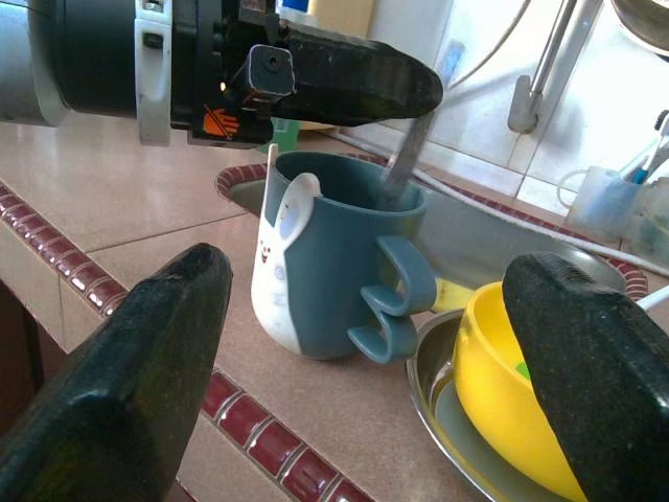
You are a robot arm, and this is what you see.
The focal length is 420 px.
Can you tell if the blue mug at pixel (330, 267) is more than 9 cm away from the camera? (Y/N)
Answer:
Y
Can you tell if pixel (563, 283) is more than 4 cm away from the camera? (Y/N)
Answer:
Y
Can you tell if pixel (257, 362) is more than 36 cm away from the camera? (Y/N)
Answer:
N
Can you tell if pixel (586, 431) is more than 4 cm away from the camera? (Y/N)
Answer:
Y
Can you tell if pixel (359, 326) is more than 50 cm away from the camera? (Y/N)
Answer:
N
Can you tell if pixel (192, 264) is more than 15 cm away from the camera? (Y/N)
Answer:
N
